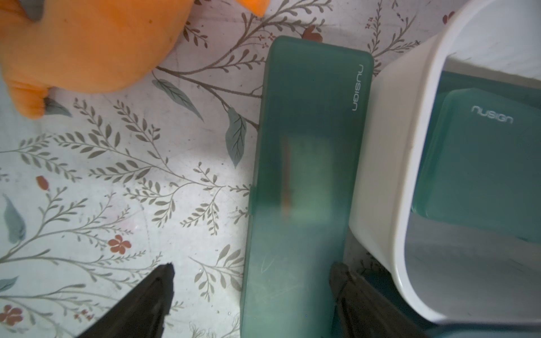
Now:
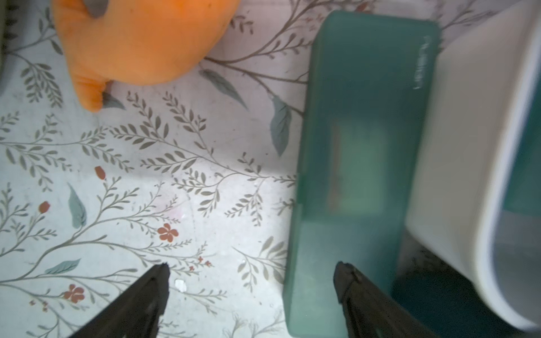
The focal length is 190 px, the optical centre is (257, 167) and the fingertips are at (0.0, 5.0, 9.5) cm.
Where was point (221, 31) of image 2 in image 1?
[169, 45]
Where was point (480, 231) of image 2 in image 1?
[397, 234]
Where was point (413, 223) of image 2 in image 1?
[355, 228]
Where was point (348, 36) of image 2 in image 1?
[293, 58]
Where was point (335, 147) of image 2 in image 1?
[285, 160]
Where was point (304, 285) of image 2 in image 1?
[256, 294]
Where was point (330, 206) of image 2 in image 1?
[284, 215]
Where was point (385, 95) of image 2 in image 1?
[328, 114]
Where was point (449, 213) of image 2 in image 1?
[377, 220]
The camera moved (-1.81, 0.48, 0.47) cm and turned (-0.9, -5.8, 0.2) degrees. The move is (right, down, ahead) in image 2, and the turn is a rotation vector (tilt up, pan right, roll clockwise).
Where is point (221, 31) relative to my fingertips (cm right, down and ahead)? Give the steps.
Same point in image 1: (169, 45)
Lens distortion: small
With the camera's turn undone = (169, 45) rotated by (0.9, 5.8, -0.2) degrees = (190, 46)
Parallax in x = 190 - 221 = -31 px
Pixels from centre = 190 - 257 = -67 px
Depth = (focal length * move right - pixels from centre * move ahead) / parallax = (190 * (-1.81) - (-67) * 0.47) / (-31) = (-343.9 - (-31.49)) / (-31) = -312.41 / (-31) = 10.1 cm
Right of the camera ~ -1.9 cm
Down from the camera ~ -6.8 cm
From the fingertips = (right, down, depth) - fingertips = (-1.9, -6.8, 10.1) - (0.0, 5.0, 9.5) = (-1.9, -11.8, 0.6) cm
Is that point where the fingertips would close? no
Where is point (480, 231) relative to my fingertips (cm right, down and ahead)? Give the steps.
Same point in image 1: (397, 234)
Lens distortion: small
With the camera's turn undone = (397, 234) rotated by (0.9, 5.8, -0.2) degrees = (428, 236)
Parallax in x = 428 - 480 = -52 px
Pixels from centre = 428 - 257 = 171 px
Depth = (focal length * move right - pixels from centre * move ahead) / parallax = (190 * (-1.81) - 171 * 0.47) / (-52) = (-343.9 - 80.37) / (-52) = -424.27 / (-52) = 8.2 cm
Right of the camera ~ 9.8 cm
Down from the camera ~ 2.6 cm
From the fingertips = (right, down, depth) - fingertips = (9.8, 2.6, 8.2) - (0.0, 5.0, 9.5) = (9.8, -2.4, -1.3) cm
Is that point where the fingertips would close? no
